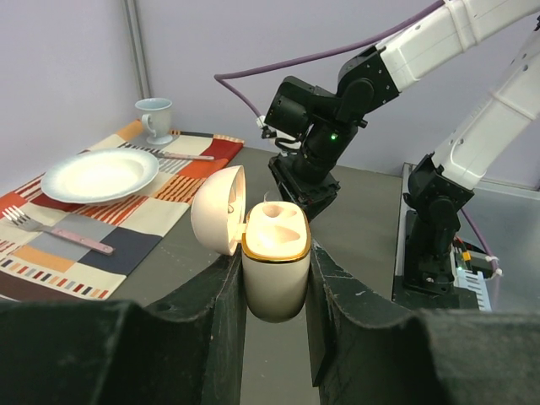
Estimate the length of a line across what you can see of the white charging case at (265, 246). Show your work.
Actual size: about 5.2 cm
Edge pixels: (212, 174), (304, 298)
Apparent size = sqrt((304 - 212)^2 + (298 - 174)^2) = 154 px
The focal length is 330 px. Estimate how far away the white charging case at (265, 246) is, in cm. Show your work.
Distance from the camera = focal length * actual size / apparent size = 330 * 5.2 / 154 = 11.1 cm
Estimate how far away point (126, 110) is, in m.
0.893
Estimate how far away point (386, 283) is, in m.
0.484
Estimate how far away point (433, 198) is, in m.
0.451
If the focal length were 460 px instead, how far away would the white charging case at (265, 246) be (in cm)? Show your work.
Distance from the camera = focal length * actual size / apparent size = 460 * 5.2 / 154 = 15.5 cm
